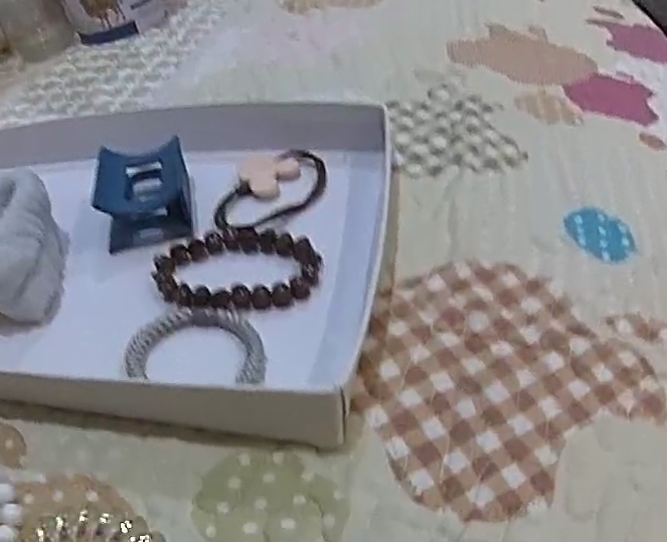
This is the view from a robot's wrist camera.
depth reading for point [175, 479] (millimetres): 216
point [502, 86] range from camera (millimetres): 435
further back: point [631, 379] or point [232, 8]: point [232, 8]
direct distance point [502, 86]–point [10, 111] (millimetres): 418
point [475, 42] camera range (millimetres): 500
